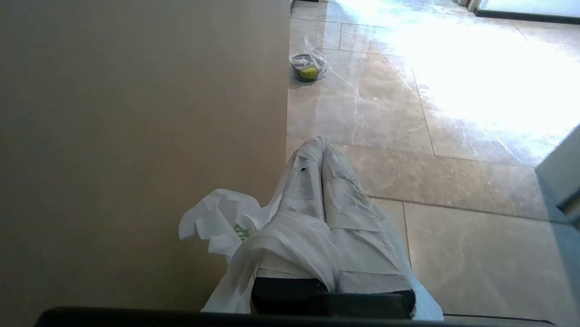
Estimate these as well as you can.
Q1. Tell me how far into the scene the spot at pixel x=432, y=161 sits, measured from the camera. I need it in metres.
A1. 1.12 m

Q2. In the actual world, the spot at pixel x=547, y=71 is how far from the spot at pixel x=400, y=188? I need it in metres.
A2. 1.37 m

Q3. distance from camera to the spot at pixel x=400, y=188? I need it in metres.
A3. 1.02 m

Q4. Camera distance of the spot at pixel x=500, y=143? I need it in metres.
A4. 1.20 m

Q5. the spot at pixel x=576, y=45 or the spot at pixel x=501, y=133 nearer to camera
A5. The spot at pixel x=501, y=133

Q6. Could you estimate how far the spot at pixel x=524, y=157 is from the camera? I need it in metres.
A6. 1.15 m

Q7. Measure how far the spot at pixel x=576, y=45 and the spot at pixel x=501, y=133 are from each other. I need it in metres.
A7. 1.31 m

